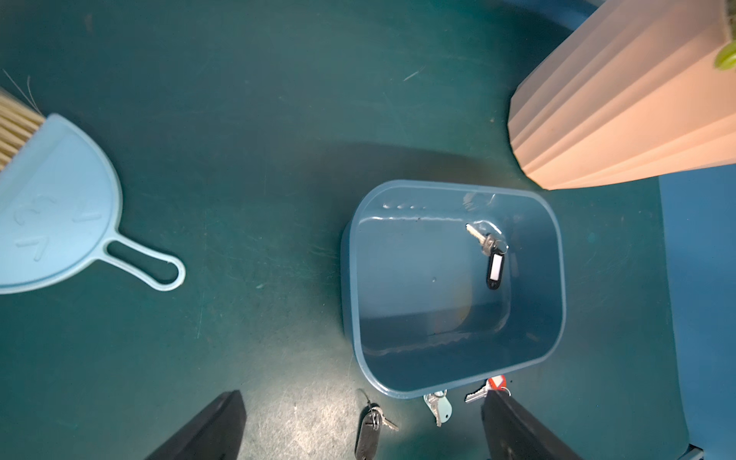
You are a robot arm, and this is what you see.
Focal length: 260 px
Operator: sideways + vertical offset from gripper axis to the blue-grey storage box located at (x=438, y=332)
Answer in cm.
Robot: right by 8.3 centimeters, then down by 12.4 centimeters
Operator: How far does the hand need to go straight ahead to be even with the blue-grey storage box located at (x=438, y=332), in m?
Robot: 0.153 meters
